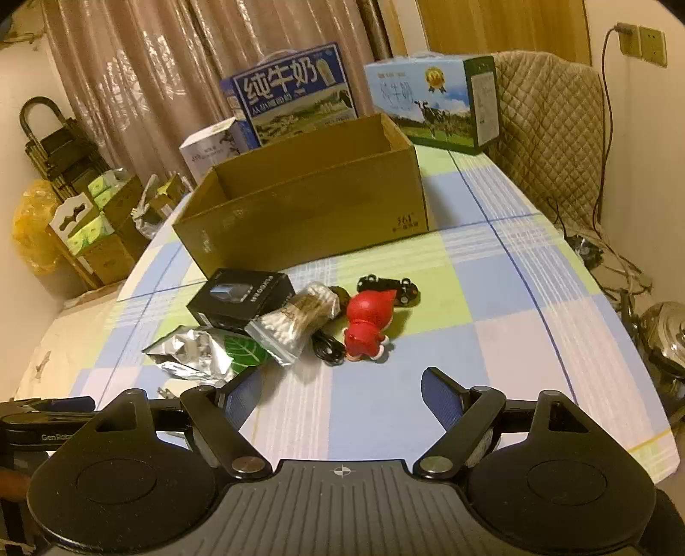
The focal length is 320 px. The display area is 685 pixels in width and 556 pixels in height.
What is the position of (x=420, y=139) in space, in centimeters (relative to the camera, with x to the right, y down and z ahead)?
(17.6, -35.2, 64.4)

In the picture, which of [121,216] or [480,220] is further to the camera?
[121,216]

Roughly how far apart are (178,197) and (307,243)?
1058 mm

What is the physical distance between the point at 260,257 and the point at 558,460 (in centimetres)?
43.0

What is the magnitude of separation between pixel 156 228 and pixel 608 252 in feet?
5.422

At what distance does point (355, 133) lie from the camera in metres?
0.517

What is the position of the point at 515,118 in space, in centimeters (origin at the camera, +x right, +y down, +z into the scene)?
(43.0, -44.1, 62.0)

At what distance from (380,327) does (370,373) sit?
46 millimetres

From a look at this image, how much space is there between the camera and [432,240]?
16.47 inches

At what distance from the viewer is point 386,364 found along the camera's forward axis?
11.94 inches

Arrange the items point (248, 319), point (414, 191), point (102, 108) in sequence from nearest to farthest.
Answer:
point (248, 319) < point (414, 191) < point (102, 108)

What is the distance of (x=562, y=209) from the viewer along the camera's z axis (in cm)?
76.2

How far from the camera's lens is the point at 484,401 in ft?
0.273

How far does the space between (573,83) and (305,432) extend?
3.172ft

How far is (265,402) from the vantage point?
307 millimetres

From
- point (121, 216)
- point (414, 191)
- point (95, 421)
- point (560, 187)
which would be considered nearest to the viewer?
point (95, 421)

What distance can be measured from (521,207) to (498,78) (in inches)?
17.25

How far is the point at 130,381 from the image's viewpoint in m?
0.379

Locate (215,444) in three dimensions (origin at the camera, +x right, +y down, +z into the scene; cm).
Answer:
(-2.9, 3.4, 6.4)

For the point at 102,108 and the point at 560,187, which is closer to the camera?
the point at 560,187

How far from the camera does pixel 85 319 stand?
1125 millimetres

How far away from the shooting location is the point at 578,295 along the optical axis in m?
0.282

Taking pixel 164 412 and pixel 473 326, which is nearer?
pixel 164 412
